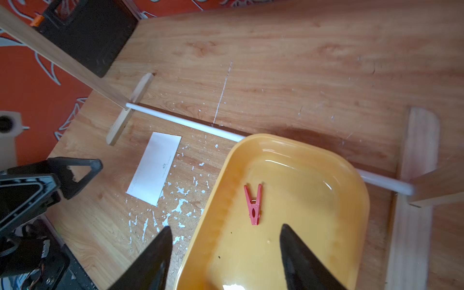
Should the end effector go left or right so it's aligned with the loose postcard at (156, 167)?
Confirmed: left.
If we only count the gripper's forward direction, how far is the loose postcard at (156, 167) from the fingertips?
Approx. 237 mm.
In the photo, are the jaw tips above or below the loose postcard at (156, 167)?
In the photo, the jaw tips are below the loose postcard at (156, 167).
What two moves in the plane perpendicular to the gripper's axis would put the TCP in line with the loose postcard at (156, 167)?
Move the gripper 160 mm to the left and 122 mm down.
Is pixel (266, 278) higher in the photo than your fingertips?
No.
